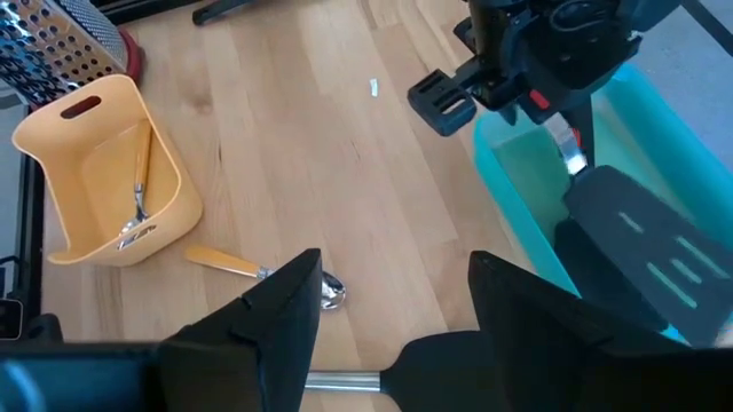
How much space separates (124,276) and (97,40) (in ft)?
0.978

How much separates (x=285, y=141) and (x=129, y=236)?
0.202 metres

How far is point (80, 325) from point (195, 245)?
14.6 cm

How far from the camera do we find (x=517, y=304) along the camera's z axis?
0.262 feet

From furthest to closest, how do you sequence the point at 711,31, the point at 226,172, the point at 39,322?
1. the point at 711,31
2. the point at 226,172
3. the point at 39,322

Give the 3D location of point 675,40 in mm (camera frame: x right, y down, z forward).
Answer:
(1263, -662, 1495)

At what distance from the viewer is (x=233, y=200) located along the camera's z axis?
44.4 centimetres

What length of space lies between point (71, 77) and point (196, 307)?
33.9 cm

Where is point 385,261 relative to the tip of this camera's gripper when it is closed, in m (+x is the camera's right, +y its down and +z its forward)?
(0.012, 0.044, 0.293)

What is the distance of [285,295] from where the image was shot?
74 millimetres

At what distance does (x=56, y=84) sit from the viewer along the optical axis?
0.466 metres

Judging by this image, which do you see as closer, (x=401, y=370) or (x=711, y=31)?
(x=401, y=370)

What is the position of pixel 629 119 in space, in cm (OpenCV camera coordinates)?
(30.3, -9.6, 42.1)

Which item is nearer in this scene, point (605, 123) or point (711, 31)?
point (605, 123)

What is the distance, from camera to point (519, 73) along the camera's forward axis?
26.3cm

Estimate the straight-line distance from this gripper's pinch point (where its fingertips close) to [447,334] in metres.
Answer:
0.262

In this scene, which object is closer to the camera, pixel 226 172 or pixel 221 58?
pixel 226 172

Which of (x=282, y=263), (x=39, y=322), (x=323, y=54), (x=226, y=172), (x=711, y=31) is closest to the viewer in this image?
(x=39, y=322)

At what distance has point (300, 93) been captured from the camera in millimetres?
495

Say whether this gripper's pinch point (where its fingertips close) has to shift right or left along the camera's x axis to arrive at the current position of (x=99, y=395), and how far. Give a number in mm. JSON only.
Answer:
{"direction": "left", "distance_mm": 35}

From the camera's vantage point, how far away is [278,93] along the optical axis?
0.498m

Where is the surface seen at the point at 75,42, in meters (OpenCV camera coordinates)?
(-0.350, -0.194, 0.445)

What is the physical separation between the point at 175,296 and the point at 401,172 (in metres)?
0.289

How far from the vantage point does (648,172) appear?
0.408 meters

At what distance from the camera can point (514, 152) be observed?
43.5 centimetres

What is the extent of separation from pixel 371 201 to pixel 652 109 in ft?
1.022

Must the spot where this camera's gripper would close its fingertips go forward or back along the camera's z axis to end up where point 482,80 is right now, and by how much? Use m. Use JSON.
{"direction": "forward", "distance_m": 0.178}
